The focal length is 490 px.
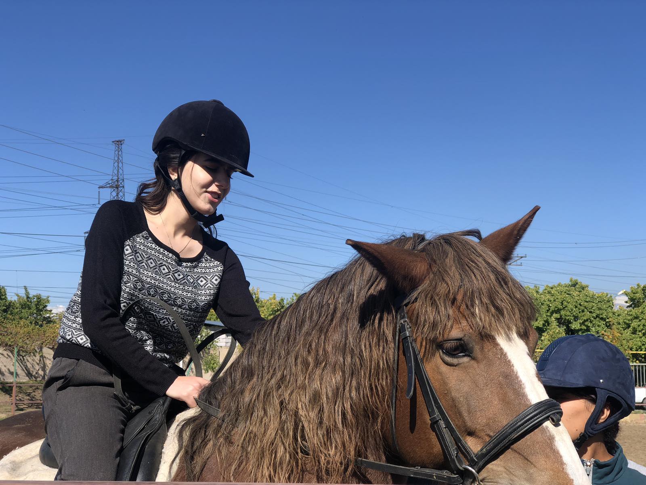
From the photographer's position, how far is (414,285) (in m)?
1.97

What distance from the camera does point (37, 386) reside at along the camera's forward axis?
2277 centimetres

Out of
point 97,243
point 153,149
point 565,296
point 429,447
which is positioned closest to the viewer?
point 429,447

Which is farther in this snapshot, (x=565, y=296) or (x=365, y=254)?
(x=565, y=296)

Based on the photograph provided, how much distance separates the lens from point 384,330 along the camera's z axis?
1.99 m

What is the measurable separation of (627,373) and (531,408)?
1447mm

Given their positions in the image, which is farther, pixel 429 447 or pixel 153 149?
pixel 153 149

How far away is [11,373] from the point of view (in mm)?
24688

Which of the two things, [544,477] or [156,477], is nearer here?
[544,477]

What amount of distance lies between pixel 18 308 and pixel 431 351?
118ft

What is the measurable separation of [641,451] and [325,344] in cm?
1401

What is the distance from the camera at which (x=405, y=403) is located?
1.91m

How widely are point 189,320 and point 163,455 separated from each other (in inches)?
27.8

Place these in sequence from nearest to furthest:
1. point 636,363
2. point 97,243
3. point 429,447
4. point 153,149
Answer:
point 429,447 → point 97,243 → point 153,149 → point 636,363

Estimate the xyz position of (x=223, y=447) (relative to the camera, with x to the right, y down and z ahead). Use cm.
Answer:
(-44, 90, 216)

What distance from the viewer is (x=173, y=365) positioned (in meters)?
2.81

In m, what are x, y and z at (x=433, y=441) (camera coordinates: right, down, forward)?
(0.42, 0.75, 1.86)

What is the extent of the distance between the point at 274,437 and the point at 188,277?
1041 millimetres

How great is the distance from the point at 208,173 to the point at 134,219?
0.47 m

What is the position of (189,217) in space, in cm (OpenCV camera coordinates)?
(-76, -14, 280)

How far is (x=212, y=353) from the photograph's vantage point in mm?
22859

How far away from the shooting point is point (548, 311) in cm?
3108

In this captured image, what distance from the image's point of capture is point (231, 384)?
2.33 m
